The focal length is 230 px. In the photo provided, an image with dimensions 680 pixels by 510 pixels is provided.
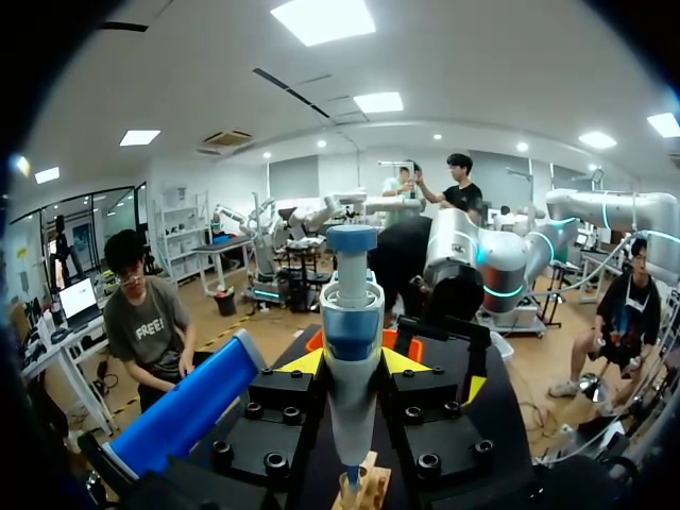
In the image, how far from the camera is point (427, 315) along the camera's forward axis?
291 mm

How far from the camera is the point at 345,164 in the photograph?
515.8cm

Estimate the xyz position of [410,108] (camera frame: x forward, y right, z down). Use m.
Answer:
(2.607, 0.870, -2.267)

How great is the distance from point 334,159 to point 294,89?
3.334 meters

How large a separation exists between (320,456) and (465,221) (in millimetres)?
552

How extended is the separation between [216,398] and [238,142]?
14.843 feet

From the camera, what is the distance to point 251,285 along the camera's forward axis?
113.91 inches

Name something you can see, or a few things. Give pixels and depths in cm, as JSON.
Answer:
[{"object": "pipette", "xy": [351, 319], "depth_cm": 8.4}]

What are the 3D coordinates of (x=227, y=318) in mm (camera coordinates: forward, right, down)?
(2366, -1465, 632)

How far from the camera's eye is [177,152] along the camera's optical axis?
299.6cm

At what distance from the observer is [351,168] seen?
5.142m

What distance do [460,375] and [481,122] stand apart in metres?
3.801

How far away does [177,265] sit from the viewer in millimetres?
3383

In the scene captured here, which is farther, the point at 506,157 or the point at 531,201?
the point at 506,157

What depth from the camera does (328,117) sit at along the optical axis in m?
2.967

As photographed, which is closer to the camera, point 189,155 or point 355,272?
point 355,272

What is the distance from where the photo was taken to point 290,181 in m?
5.757

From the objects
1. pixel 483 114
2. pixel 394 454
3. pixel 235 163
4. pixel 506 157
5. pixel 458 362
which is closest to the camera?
pixel 394 454
